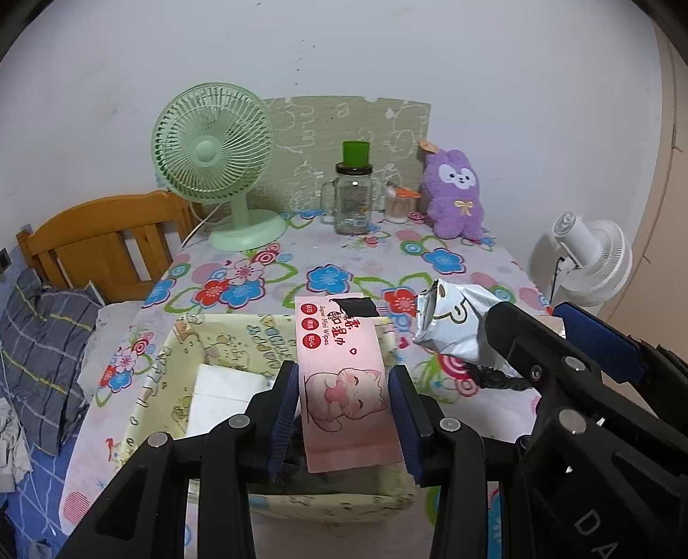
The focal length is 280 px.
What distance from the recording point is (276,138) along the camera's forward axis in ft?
1.878

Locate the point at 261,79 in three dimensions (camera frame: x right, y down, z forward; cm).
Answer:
(-18.0, -44.8, 48.2)

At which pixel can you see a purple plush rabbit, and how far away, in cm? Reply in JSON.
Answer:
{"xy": [454, 195], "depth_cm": 54.7}

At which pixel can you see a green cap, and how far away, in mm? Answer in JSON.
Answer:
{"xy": [356, 154], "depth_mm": 488}

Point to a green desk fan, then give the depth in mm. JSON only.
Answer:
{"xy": [217, 163], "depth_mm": 380}

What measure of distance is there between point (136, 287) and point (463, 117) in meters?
1.061

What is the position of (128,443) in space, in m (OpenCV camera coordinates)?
(-0.151, 0.111, 0.125)

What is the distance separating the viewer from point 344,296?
154 mm

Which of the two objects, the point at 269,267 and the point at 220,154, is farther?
the point at 269,267

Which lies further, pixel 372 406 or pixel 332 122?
pixel 332 122

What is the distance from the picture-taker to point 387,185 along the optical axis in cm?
65.5

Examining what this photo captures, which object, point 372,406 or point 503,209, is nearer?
point 372,406

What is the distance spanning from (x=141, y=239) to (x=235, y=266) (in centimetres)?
42.7

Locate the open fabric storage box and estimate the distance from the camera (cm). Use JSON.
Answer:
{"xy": [158, 380], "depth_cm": 17.7}

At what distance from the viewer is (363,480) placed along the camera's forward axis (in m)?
0.195

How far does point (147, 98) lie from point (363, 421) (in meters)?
0.787

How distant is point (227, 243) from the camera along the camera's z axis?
52.4 centimetres

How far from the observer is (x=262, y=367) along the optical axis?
0.847ft

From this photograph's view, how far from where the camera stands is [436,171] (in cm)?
56.4

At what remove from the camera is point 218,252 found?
523mm

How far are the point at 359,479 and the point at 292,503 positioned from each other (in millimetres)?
108
